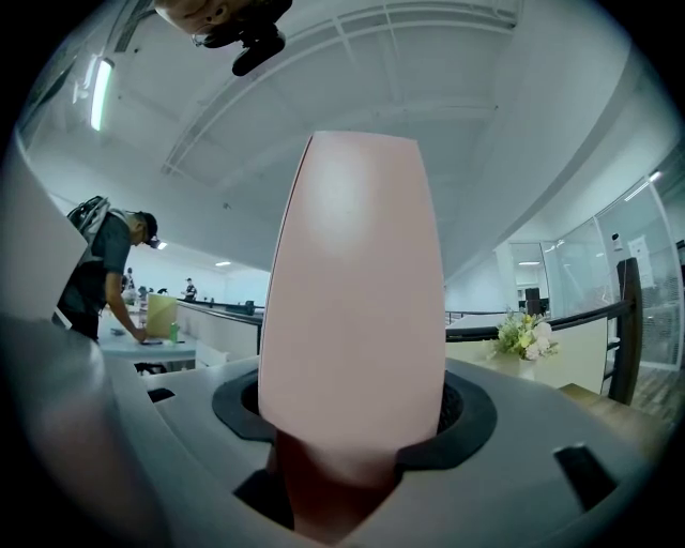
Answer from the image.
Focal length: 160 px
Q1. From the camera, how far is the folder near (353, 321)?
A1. 0.058 meters.

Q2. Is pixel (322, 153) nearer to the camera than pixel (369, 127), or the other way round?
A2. Pixel (322, 153).

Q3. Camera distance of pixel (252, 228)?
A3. 3.608 meters.

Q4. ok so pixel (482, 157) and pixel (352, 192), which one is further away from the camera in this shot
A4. Pixel (482, 157).

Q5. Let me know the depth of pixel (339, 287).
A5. 0.060 meters.

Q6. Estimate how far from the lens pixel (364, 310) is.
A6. 0.059 meters.

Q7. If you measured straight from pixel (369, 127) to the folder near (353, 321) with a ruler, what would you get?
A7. 2.902 meters.

